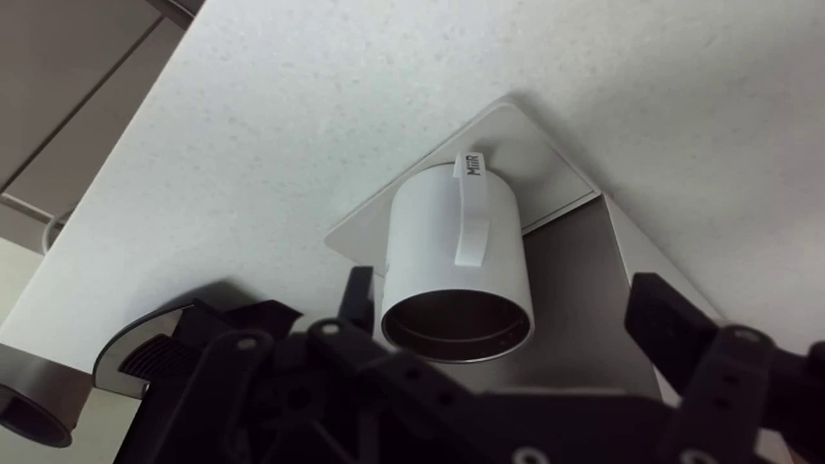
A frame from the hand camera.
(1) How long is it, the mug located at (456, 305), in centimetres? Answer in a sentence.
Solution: The estimated length of the mug located at (456, 305) is 12.3 cm.
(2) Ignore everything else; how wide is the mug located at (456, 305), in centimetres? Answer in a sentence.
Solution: The mug located at (456, 305) measures 7.8 cm across.
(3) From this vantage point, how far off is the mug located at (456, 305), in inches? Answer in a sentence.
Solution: The mug located at (456, 305) has a depth from the camera of 11.7 in.
